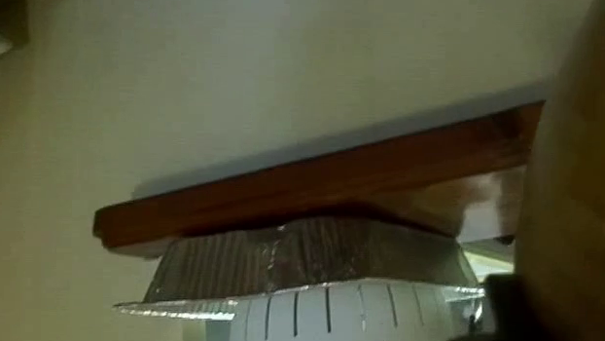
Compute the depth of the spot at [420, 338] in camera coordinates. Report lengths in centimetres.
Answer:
56.9
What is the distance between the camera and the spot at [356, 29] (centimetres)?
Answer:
66.1
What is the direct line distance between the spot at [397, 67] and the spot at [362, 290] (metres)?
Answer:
0.200
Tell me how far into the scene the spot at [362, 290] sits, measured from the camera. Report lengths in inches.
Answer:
21.9
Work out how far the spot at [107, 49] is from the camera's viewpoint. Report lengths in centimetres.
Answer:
88.0
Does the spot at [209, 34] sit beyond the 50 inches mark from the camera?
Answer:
No.
